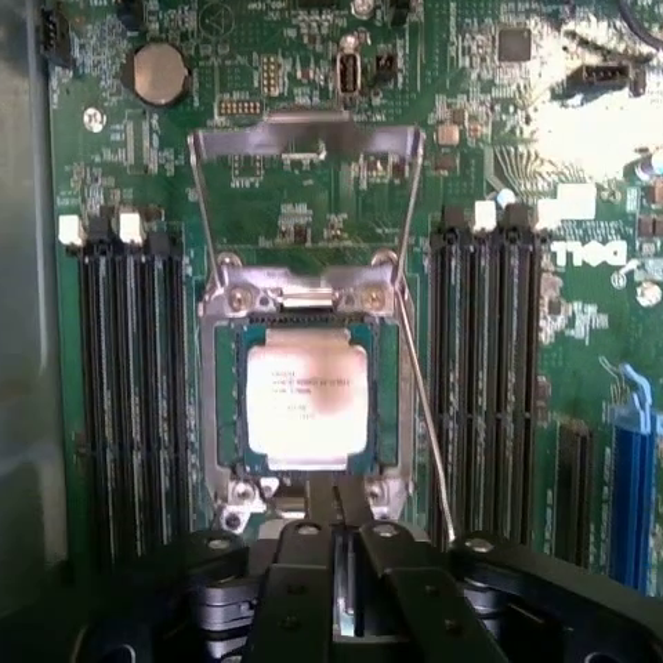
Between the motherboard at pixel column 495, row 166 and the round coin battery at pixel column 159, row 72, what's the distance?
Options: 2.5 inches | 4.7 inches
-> 4.7 inches
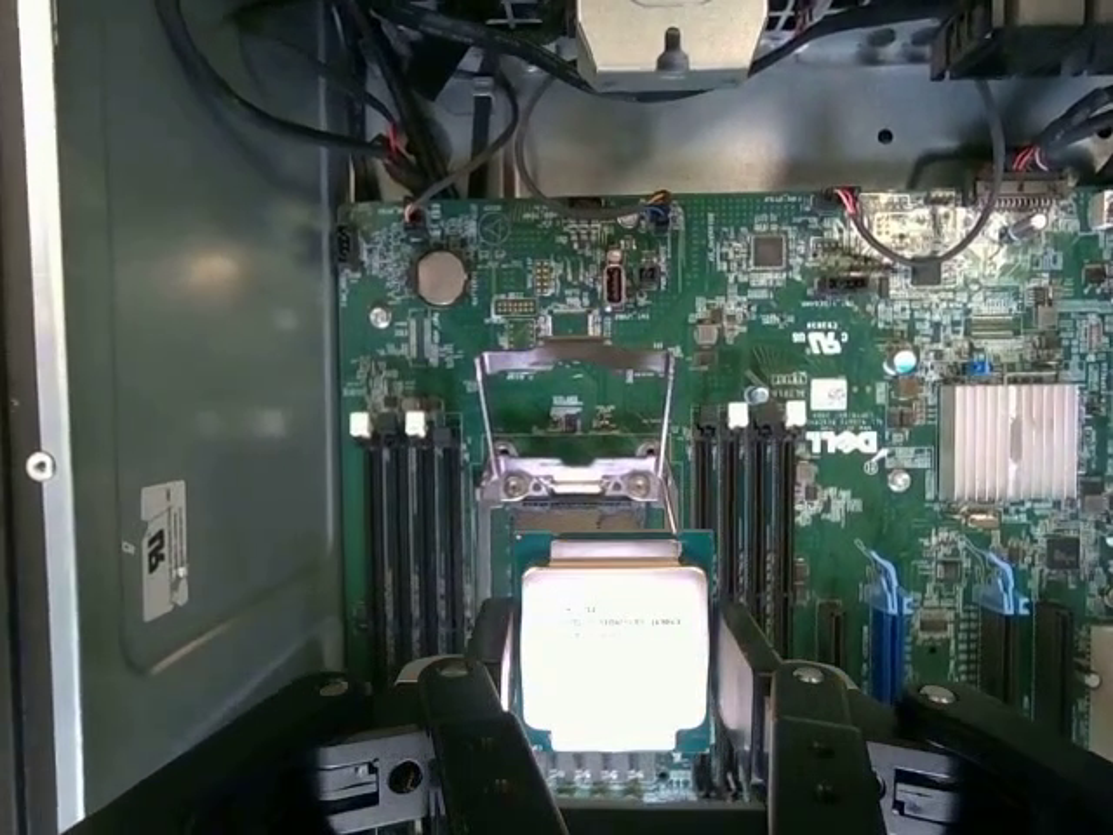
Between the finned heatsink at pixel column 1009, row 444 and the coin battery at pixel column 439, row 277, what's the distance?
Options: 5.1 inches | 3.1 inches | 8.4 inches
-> 8.4 inches
